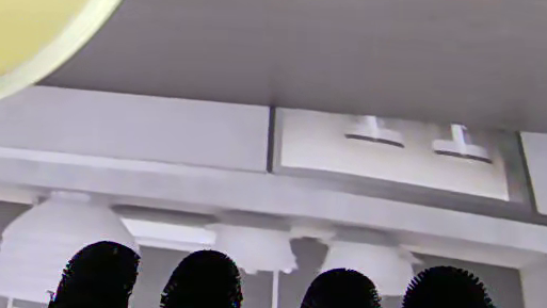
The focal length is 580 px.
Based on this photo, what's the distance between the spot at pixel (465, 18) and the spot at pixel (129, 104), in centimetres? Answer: 26.5
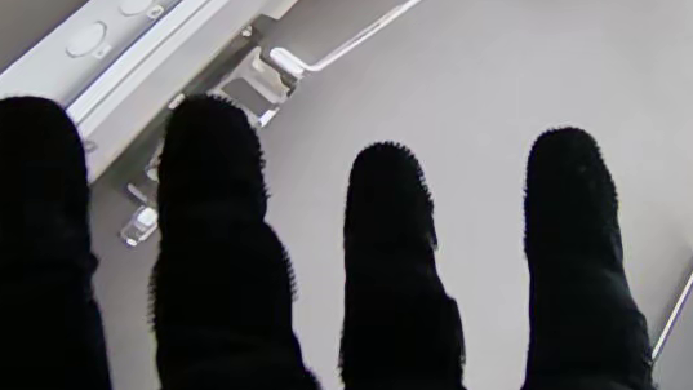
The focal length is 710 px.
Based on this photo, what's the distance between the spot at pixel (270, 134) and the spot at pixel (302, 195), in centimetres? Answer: 4.7
